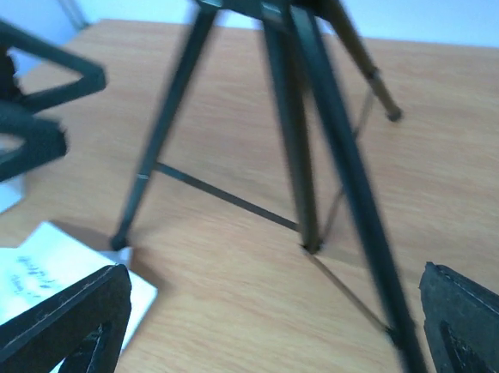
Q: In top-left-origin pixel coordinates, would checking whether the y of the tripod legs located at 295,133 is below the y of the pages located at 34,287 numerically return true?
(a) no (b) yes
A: b
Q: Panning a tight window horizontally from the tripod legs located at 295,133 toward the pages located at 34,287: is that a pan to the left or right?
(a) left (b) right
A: a
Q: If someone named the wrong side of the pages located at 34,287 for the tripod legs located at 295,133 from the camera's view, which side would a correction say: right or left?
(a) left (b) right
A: b
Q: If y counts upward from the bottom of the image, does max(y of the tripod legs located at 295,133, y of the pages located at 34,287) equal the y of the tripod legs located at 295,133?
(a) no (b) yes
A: b
